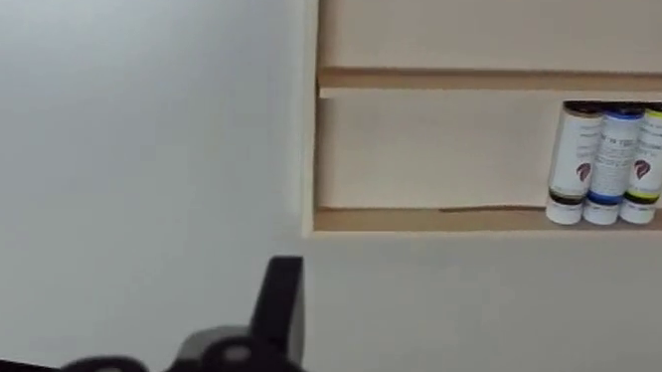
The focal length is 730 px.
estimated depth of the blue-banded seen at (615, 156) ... 42.2 cm.
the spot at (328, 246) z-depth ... 46.5 cm.
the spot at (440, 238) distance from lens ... 46.7 cm.
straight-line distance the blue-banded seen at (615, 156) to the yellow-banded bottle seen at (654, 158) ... 2.4 cm.
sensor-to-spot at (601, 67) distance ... 42.0 cm.
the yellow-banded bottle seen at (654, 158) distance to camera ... 42.3 cm.
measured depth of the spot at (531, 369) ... 52.8 cm.
